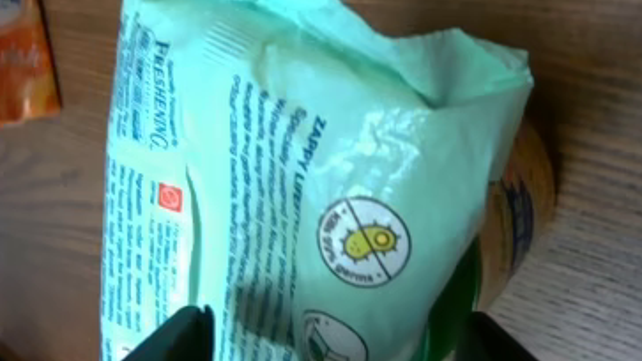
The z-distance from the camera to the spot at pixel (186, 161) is 9.4 cm.
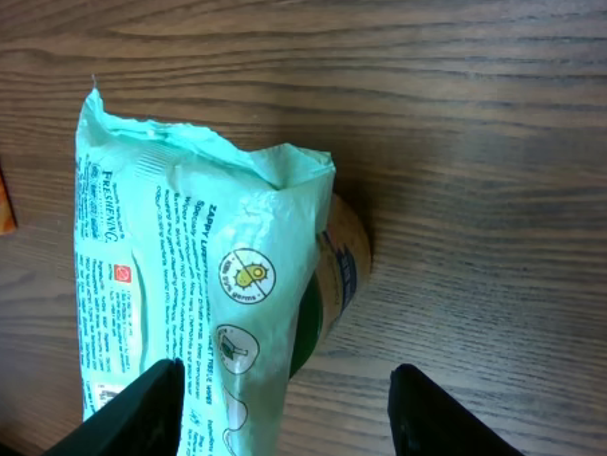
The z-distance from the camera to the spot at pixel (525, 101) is 15.8 cm.
